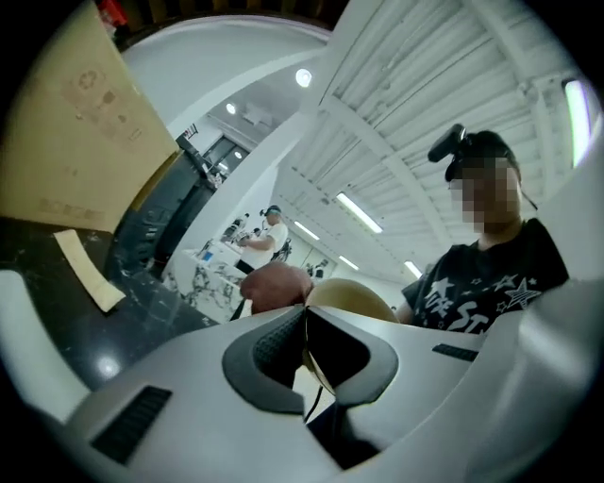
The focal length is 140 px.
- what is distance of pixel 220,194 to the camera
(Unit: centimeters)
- 119 cm.
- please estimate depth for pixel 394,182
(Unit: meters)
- 1.97 m.
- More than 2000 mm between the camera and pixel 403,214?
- Yes.
